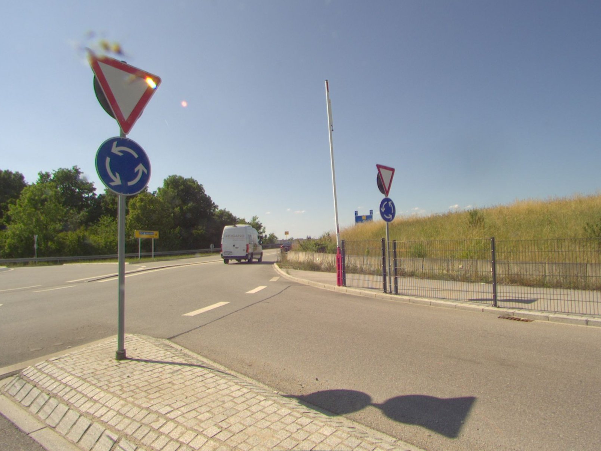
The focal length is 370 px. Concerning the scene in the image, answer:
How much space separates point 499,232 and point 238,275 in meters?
12.3

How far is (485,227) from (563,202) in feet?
19.4

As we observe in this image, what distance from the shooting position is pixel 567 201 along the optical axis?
72.3ft

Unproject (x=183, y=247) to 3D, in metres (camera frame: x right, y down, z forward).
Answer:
(-18.39, 3.28, 58.90)

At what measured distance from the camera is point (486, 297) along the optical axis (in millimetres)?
8768

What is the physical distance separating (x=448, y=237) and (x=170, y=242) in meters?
40.3

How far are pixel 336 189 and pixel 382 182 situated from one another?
7.13 feet

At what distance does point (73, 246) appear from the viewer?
138 ft

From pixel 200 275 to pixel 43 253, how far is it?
117 ft

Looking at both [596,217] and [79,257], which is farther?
[79,257]

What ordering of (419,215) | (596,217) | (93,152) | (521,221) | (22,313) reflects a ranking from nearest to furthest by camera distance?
(93,152) → (22,313) → (596,217) → (521,221) → (419,215)

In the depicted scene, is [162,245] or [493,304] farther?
[162,245]

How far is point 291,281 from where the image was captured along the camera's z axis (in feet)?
42.0

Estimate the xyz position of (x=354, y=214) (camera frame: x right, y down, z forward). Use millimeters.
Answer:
(10525, -2024, 71921)

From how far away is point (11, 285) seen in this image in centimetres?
1262

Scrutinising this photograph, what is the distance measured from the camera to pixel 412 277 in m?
13.6

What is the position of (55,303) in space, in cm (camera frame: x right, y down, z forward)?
(-573, 176, 877)

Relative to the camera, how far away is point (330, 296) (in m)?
9.23

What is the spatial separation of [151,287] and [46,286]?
3.63m

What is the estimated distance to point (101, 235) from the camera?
4613cm

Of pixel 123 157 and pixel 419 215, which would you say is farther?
pixel 419 215

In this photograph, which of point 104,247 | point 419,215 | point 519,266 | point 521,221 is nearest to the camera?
point 519,266

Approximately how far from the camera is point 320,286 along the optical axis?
36.1ft
